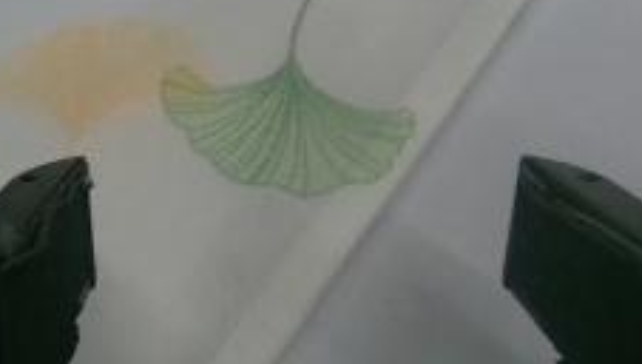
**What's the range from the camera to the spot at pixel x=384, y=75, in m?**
It's roughly 0.144 m from the lens.

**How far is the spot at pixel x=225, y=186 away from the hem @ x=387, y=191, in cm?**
That's roughly 3.5 cm.

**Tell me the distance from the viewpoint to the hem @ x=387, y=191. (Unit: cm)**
Depth: 13.5 cm.

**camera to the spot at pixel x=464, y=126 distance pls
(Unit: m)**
Its depth is about 0.142 m.

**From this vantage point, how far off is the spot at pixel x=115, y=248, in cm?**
Around 12.6 cm.

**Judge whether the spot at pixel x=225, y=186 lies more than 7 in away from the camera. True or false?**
false

